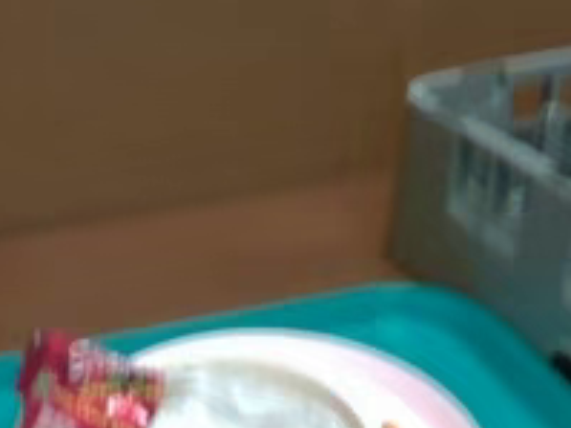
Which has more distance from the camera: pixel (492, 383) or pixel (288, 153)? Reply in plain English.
Between pixel (492, 383) and pixel (288, 153), the one that lies farther from the camera is pixel (288, 153).
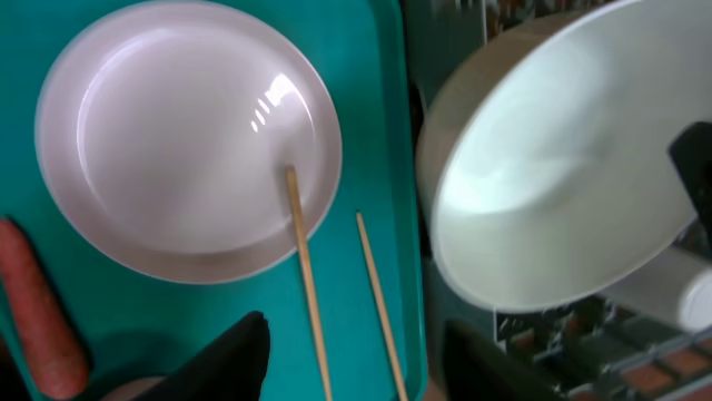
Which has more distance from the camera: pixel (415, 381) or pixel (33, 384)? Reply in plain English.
Between pixel (415, 381) and pixel (33, 384), the one that lies farther from the camera is pixel (415, 381).
